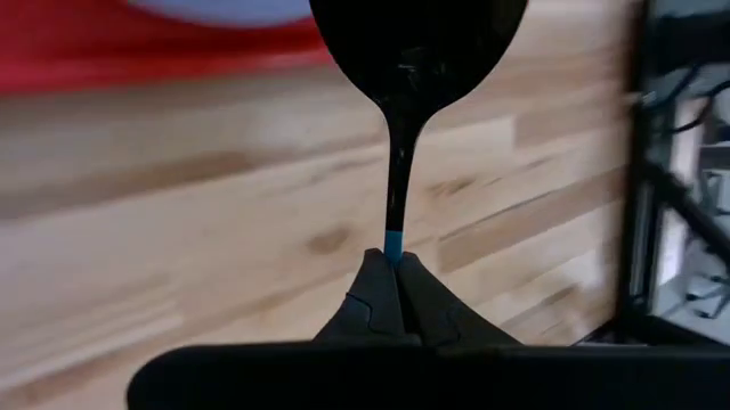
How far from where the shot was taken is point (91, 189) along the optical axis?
0.663 feet

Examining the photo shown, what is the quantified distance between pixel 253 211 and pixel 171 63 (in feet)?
0.33

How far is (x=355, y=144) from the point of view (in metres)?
0.27

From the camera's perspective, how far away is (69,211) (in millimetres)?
199

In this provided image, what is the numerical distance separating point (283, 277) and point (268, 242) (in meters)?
0.03

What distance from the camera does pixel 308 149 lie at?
0.26 meters

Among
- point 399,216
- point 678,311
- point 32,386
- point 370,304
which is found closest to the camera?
point 370,304

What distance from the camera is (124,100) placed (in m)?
0.20

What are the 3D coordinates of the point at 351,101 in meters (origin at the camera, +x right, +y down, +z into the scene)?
(-0.011, -0.076, 0.263)

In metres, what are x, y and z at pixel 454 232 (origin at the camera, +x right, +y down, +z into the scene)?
(0.079, 0.023, 0.339)

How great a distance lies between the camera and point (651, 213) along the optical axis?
1.537 feet

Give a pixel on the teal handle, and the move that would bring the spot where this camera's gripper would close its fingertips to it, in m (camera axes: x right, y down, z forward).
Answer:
[392, 244], offset (-0.003, -0.009, -0.007)

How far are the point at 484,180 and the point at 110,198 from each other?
289mm

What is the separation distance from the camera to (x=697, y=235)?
423 mm

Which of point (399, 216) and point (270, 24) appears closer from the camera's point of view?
point (399, 216)

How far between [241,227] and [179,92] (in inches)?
3.53

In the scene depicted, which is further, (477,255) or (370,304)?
(477,255)

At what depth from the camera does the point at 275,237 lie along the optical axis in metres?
0.26
